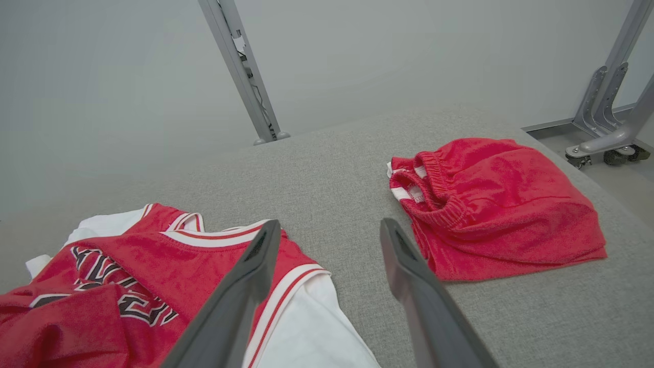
Question: In this picture, how far from the camera is the spot at pixel x=347, y=92?
Answer: approx. 68.3 cm

Question: In this picture, how far from the camera is the spot at pixel x=191, y=254?
Answer: approx. 23.4 cm

Question: In this picture, how far from the camera is the spot at pixel x=456, y=321?
Answer: approx. 6.1 cm

Question: In this picture, how far from the camera is the spot at pixel x=283, y=337?
Answer: approx. 18.2 cm

Question: In this picture, how far from the camera is the spot at pixel x=393, y=69?
Answer: approx. 65.2 cm

Question: In this picture, how far from the camera is the spot at pixel x=46, y=89?
Answer: approx. 56.5 cm

Question: In this picture, how far from the camera is the spot at pixel x=387, y=26?
Answer: approx. 58.4 cm

